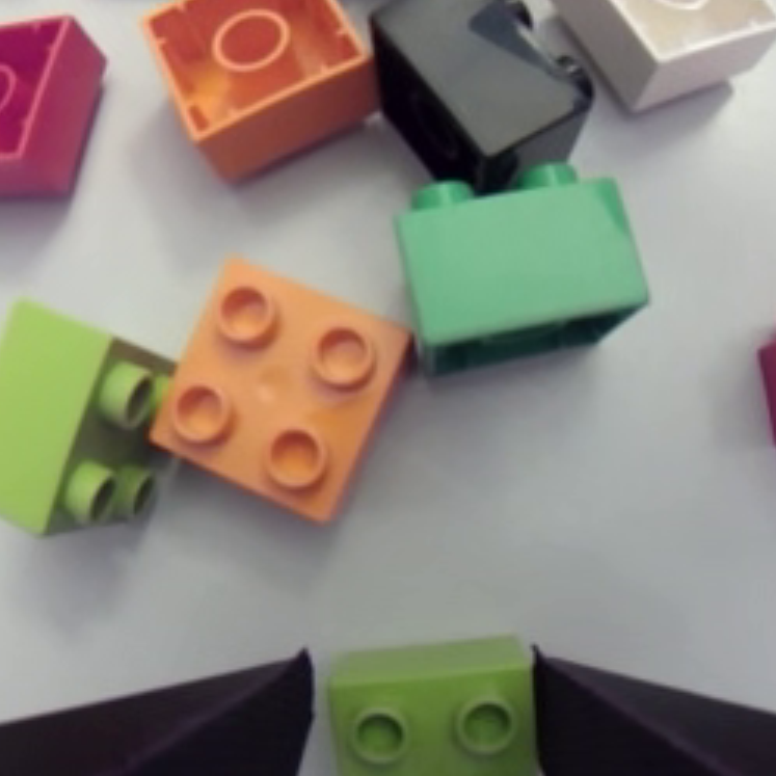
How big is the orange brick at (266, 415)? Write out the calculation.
Real span ≈ 3.2 cm
Opposite edges: (234, 485), (325, 293)
Apparent span = sqrt((325 - 234)^2 + (485 - 293)^2) = 212 px
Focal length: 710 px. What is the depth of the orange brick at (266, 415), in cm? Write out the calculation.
Depth = focal length * real span / apparent span = 710 * 3.2 / 212 = 10.7 cm
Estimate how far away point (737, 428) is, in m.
0.12
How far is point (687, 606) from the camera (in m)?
0.12
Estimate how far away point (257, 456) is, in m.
0.10
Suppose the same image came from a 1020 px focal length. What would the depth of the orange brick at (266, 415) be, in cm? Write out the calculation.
Depth = focal length * real span / apparent span = 1020 * 3.2 / 212 = 15.4 cm
